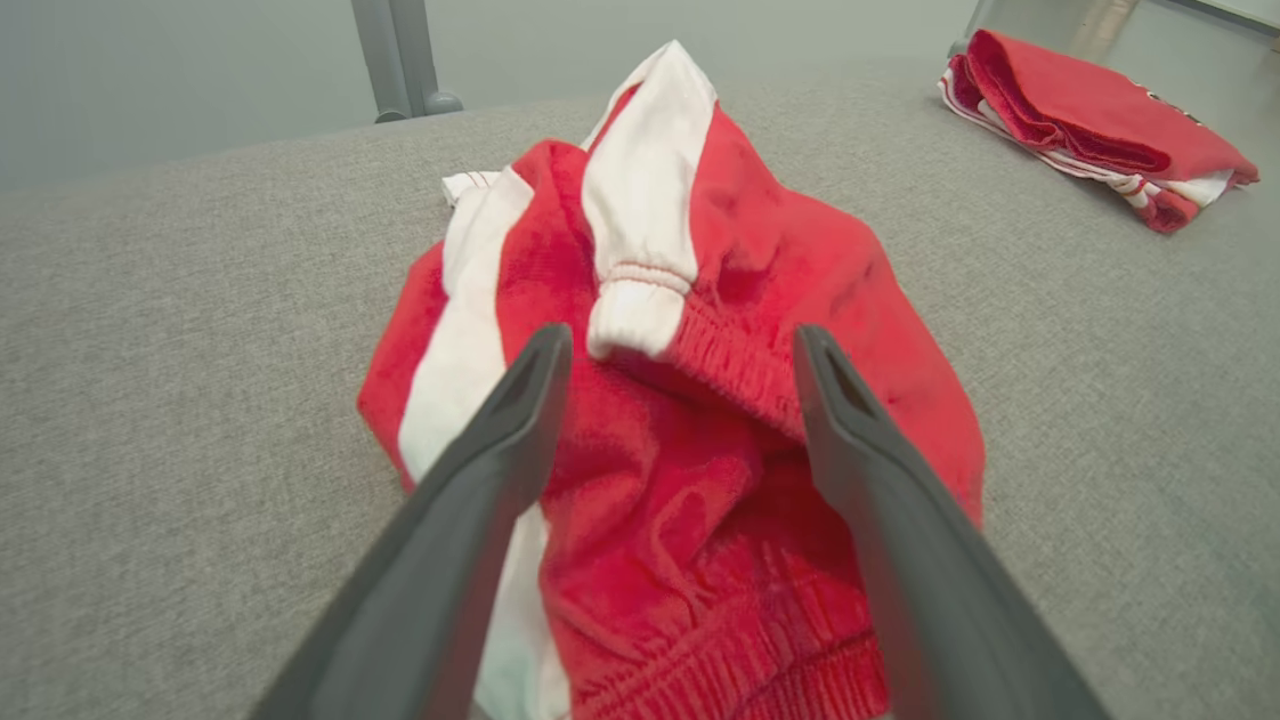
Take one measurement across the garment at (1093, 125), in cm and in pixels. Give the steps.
Actual size ≈ 17.3 cm
Opposite edges: (967, 51), (1216, 198)
Size in the image = √((1216 − 967)² + (198 − 51)²) = 289 px
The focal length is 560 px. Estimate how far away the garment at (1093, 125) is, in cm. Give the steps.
Depth = focal length × actual size / size in the image = 560 × 17.3 / 289 = 33.5 cm
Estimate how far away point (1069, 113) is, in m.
0.35
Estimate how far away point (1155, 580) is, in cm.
16.1
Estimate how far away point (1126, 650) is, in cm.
14.6
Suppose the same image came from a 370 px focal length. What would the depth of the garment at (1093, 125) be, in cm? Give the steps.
Depth = focal length × actual size / size in the image = 370 × 17.3 / 289 = 22.1 cm
